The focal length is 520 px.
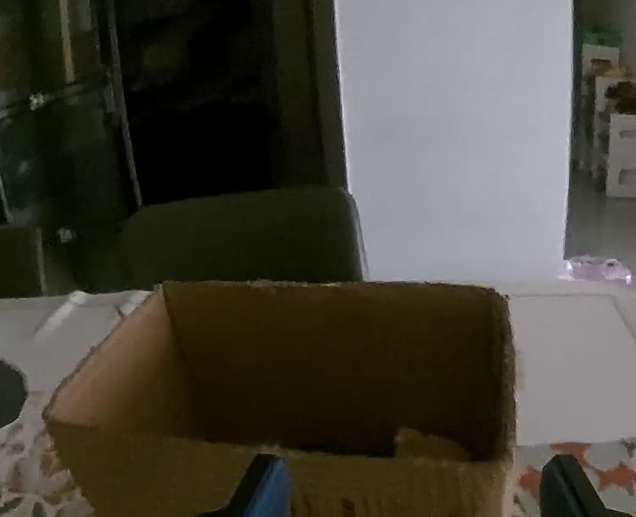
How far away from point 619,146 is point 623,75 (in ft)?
2.084

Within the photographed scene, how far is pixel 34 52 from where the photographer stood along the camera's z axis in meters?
1.552

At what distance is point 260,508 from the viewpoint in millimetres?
97

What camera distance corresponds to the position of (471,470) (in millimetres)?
168

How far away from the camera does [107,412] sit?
0.933ft

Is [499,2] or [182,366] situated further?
[499,2]

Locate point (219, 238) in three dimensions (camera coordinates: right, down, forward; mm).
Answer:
(-141, -29, 736)

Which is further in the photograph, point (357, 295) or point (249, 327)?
point (249, 327)

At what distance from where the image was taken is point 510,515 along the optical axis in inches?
11.93

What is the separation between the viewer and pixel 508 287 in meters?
0.602

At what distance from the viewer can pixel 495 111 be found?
1.248 metres

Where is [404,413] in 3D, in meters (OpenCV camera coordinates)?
(0.057, 0.104, 0.338)

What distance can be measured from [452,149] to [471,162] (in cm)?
6.2

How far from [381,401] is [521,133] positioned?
43.96 inches

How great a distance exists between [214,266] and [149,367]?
0.407 m

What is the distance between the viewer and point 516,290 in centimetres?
59.4

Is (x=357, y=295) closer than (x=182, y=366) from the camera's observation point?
Yes

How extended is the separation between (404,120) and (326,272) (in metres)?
0.738

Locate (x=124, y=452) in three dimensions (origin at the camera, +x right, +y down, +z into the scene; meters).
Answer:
(-0.093, 0.085, 0.218)

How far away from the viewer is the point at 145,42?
151.2 centimetres

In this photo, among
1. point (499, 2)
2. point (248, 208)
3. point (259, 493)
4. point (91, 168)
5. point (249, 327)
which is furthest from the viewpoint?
point (91, 168)

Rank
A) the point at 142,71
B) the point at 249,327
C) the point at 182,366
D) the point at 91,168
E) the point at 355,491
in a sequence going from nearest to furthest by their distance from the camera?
the point at 355,491 → the point at 249,327 → the point at 182,366 → the point at 142,71 → the point at 91,168

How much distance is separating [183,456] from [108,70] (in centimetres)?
159.9
